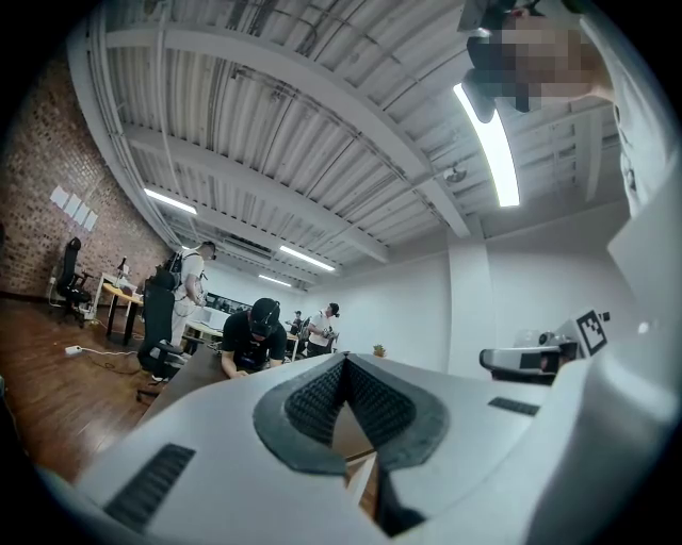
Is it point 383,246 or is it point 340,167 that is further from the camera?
point 383,246

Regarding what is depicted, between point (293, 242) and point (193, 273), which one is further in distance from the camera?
point (293, 242)

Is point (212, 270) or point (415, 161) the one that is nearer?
point (415, 161)

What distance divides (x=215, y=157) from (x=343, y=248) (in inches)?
116.82

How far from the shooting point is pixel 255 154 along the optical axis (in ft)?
5.560

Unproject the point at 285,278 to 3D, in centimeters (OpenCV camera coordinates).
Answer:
(-198.6, 19.5, 540.4)

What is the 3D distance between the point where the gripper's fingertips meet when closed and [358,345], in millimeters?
3459

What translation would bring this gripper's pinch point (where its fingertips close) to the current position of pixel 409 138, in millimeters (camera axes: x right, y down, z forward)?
(652, -1367, 1123)

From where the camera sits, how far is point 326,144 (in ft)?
5.030

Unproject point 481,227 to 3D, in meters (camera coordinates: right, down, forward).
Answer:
(1.931, -0.636, 1.782)

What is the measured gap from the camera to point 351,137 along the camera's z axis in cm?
143.0

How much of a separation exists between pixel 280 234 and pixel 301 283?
7.677 feet

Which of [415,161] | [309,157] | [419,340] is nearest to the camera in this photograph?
[415,161]

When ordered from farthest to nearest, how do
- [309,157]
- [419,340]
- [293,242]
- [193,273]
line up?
1. [293,242]
2. [419,340]
3. [309,157]
4. [193,273]

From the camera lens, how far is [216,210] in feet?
9.499

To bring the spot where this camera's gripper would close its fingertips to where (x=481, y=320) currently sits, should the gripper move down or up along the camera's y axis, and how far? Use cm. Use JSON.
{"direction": "down", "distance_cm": 51.9}

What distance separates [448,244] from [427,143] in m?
1.431

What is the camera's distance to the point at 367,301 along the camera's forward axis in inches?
134.51

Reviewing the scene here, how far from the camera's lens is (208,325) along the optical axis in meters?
1.821

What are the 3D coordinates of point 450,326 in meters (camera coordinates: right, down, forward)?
(1.535, 0.763, 1.975)

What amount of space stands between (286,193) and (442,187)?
6.749 ft

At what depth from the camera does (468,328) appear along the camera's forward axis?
1602 millimetres

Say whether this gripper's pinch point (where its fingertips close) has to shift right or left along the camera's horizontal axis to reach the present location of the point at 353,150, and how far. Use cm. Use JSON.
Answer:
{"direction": "right", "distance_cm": 11.8}

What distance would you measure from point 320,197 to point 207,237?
355.8 centimetres

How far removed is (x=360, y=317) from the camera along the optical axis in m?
3.431

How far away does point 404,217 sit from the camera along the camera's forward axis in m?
2.437

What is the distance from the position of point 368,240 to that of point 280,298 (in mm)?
3912
